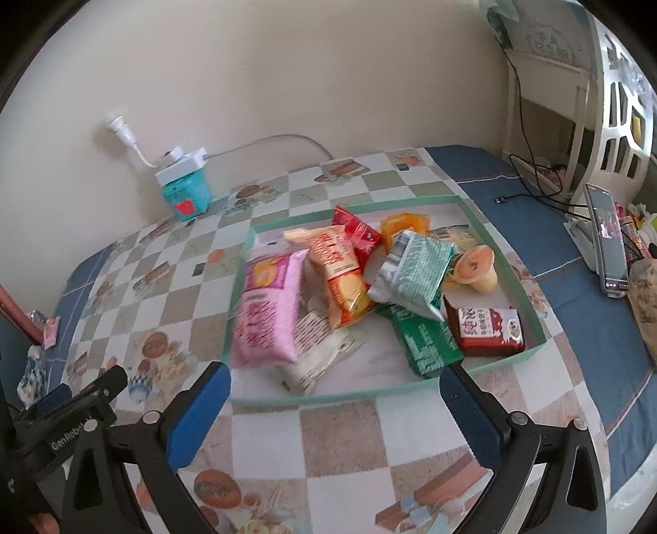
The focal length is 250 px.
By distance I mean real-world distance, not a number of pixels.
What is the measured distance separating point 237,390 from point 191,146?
47.5 cm

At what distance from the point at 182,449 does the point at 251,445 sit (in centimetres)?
15.3

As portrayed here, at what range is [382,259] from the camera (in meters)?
0.27

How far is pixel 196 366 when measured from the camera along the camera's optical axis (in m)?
0.24

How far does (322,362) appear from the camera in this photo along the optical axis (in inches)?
8.02

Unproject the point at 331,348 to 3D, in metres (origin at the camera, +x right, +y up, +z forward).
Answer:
(-0.001, -0.050, 0.210)

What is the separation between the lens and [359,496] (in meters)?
0.14

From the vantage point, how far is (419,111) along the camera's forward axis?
1.373ft

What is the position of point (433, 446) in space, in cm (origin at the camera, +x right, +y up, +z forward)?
(8.0, -12.5, 16.1)

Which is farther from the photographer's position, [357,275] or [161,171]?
[161,171]

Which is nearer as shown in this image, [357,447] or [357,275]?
[357,447]

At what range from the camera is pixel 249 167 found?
0.47 meters

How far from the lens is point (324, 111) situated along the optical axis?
40.7 centimetres

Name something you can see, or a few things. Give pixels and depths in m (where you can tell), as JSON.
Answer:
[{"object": "stand", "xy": [580, 241]}, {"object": "jelly cup", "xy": [476, 267], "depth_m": 0.214}, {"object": "orange-yellow pack", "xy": [341, 271], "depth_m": 0.212}, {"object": "pink pack", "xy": [267, 316], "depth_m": 0.179}, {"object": "red carton", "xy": [485, 329], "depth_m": 0.186}, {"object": "pale green pack", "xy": [415, 271], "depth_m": 0.196}]

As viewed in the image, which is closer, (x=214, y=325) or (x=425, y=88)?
(x=214, y=325)

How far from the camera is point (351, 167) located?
443 millimetres

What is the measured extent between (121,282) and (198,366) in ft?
1.06

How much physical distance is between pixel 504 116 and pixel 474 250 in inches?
20.14
